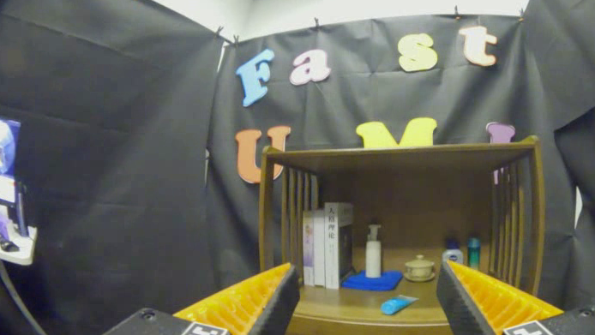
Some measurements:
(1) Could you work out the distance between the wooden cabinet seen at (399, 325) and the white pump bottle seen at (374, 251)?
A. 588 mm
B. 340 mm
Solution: B.
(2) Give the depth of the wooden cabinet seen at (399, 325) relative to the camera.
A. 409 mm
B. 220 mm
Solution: A.
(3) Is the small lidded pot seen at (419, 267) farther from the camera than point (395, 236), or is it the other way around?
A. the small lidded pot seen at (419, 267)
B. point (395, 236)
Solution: B.
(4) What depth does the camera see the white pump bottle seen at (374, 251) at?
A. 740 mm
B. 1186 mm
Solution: A.
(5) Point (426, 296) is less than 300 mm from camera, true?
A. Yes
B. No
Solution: B.
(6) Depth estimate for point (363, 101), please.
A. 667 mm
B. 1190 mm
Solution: B.
